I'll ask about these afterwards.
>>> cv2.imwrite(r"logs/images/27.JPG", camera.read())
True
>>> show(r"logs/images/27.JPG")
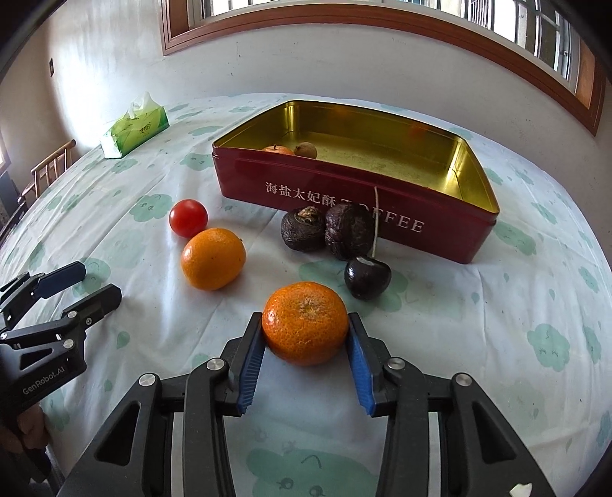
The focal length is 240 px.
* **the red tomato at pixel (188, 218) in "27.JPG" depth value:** 15.7 cm
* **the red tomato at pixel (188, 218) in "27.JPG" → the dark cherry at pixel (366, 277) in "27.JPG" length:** 13.0 cm
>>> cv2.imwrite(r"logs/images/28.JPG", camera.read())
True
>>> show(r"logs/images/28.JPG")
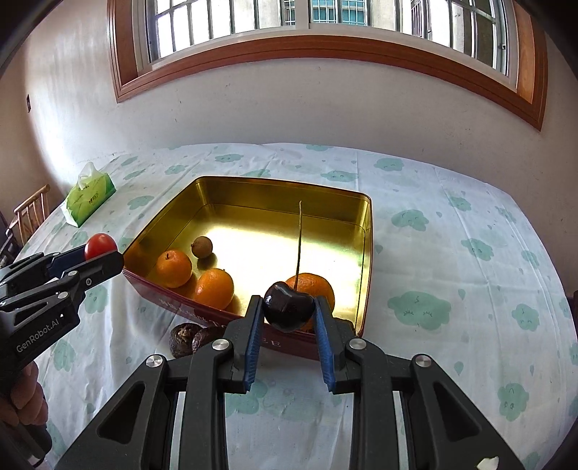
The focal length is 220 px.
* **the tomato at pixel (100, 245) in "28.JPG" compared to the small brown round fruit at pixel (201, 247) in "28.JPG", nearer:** The tomato
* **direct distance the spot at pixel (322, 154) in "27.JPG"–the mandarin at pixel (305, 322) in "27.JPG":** 21.9 cm
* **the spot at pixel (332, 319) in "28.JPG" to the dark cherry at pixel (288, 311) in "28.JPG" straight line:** 2.3 cm
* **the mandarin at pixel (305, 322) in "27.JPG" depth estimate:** 9.7 cm
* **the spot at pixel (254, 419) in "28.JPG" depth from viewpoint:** 12.9 cm
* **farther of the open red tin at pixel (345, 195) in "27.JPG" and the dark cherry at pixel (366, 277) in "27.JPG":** The open red tin
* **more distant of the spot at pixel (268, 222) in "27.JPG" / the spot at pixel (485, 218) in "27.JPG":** The spot at pixel (268, 222) in "27.JPG"
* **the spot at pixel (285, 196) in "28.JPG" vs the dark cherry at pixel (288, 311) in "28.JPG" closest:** The dark cherry at pixel (288, 311) in "28.JPG"
